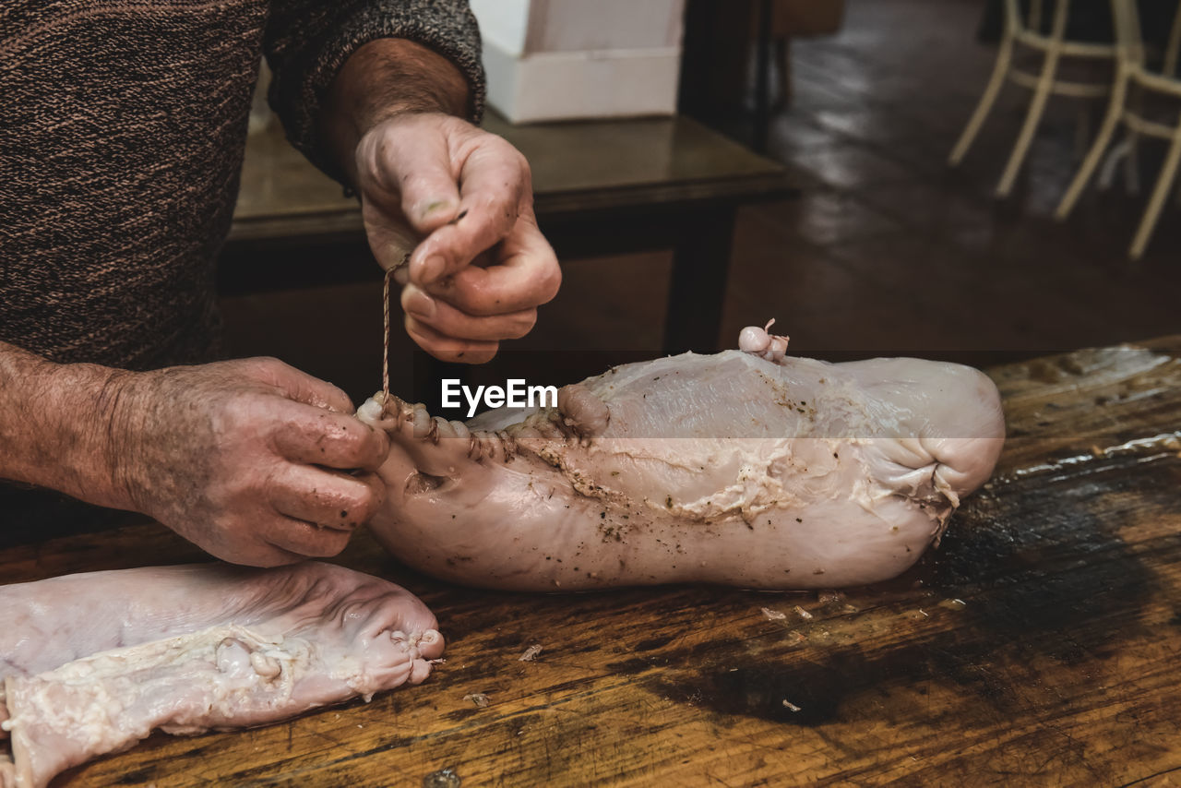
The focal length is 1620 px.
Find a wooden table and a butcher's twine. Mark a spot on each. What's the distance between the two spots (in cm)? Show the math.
Wooden table: pixel (569, 208), depth ≈ 108.3 cm
Butcher's twine: pixel (387, 328), depth ≈ 64.8 cm
Offset in the image plane ≈ 11.8 cm
Depth offset = 108.3 − 64.8 = 43.5 cm
Total distance = √(offset in the image plane² + depth offset²) = √(11.8² + 43.5²) = 45.1 cm
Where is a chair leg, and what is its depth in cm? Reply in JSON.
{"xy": [1095, 148], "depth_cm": 192.7}
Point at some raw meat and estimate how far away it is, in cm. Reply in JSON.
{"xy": [695, 474], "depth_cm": 73.6}
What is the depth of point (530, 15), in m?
1.19
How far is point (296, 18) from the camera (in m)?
0.81
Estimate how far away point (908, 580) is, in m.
0.76
